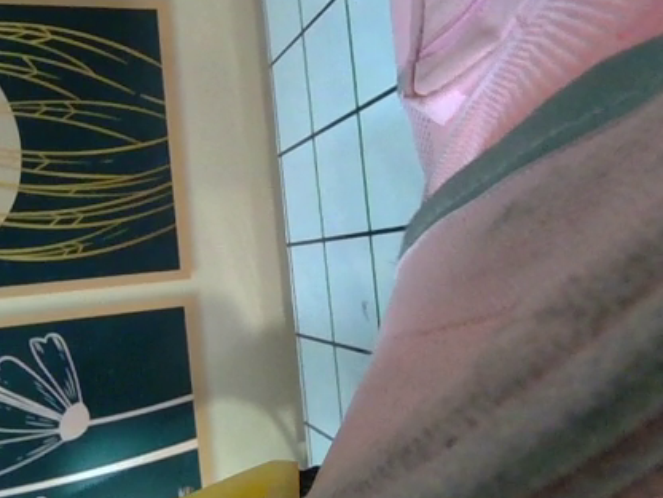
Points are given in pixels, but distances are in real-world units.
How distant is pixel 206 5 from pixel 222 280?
1.083ft

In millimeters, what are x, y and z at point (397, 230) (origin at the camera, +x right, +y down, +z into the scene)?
(49, -13, 474)

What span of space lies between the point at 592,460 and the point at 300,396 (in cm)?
67.8

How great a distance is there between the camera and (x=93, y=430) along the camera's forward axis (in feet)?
2.244

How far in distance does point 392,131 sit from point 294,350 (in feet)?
1.147

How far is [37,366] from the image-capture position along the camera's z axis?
2.182 ft

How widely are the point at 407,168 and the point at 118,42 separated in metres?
0.435

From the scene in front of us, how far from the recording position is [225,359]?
2.435 ft

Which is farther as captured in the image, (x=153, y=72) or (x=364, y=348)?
(x=153, y=72)

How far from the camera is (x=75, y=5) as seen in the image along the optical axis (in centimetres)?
69.5

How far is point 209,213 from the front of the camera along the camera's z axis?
29.24 inches

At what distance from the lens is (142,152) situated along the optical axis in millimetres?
718

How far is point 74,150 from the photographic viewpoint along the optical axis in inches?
27.14

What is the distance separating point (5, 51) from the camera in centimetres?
66.5

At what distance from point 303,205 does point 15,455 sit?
410mm

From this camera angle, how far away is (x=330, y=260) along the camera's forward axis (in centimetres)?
59.3

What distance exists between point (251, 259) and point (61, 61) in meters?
0.309

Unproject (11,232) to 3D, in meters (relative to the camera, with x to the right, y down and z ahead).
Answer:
(-0.346, -0.018, 0.661)

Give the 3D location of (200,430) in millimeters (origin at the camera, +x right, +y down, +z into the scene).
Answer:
(-155, 213, 729)

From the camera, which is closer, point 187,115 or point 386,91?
point 386,91

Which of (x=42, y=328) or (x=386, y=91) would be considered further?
(x=42, y=328)
